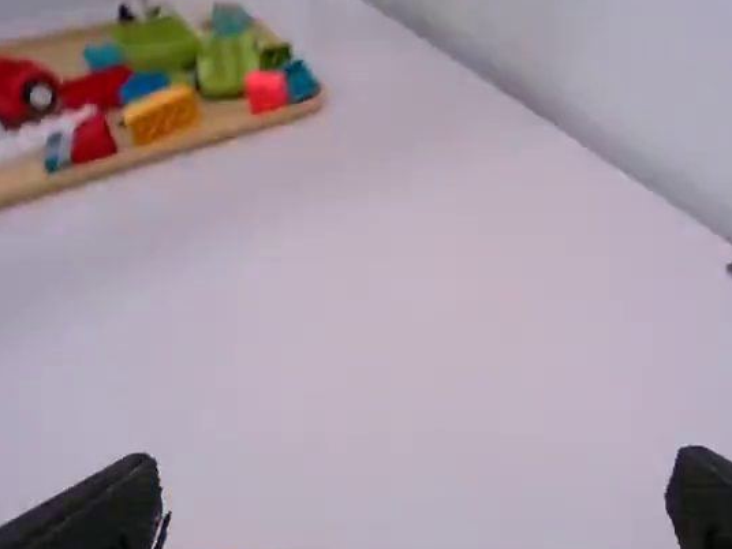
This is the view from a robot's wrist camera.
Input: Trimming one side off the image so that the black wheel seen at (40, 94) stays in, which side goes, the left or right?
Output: Right.
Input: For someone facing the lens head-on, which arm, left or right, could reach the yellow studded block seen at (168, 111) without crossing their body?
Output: Right.
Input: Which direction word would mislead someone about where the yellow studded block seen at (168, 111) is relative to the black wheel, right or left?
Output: Left.
